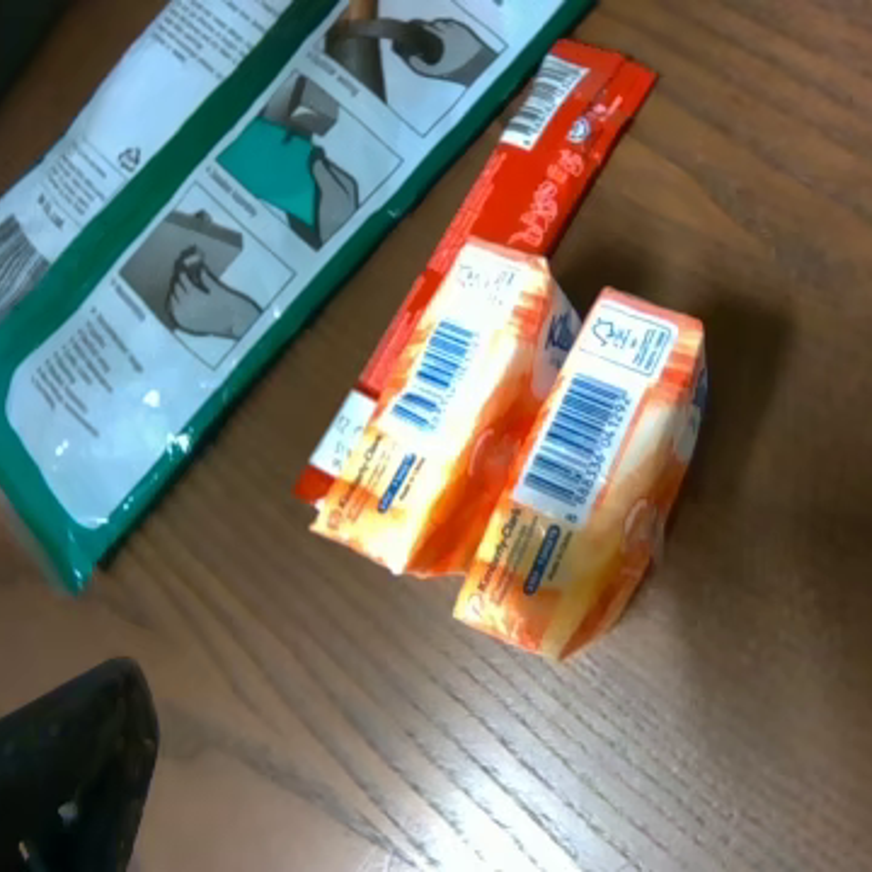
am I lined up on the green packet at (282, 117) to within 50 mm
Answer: no
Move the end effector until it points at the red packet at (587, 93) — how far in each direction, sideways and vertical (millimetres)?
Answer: Aiming the tool tip at the red packet at (587, 93) without moving forward requires 14 mm right and 66 mm up.
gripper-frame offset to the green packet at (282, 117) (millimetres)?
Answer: Measured from the fingertips in the end effector's frame, the green packet at (282, 117) lies 80 mm left, 59 mm up and 189 mm forward.
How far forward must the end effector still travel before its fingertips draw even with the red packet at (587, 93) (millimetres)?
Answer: In the gripper's forward direction, the gap from the tips to the red packet at (587, 93) measures 172 mm.
